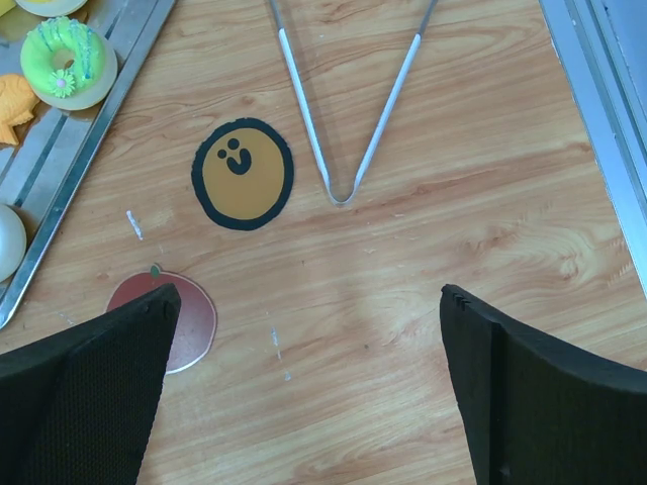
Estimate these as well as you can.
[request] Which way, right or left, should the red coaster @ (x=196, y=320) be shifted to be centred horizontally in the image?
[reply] right
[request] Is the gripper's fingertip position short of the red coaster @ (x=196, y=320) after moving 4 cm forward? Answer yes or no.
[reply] Yes
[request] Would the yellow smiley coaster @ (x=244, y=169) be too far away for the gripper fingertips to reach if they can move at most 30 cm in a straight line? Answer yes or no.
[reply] No
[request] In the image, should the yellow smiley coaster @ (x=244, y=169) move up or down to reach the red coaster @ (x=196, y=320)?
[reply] down
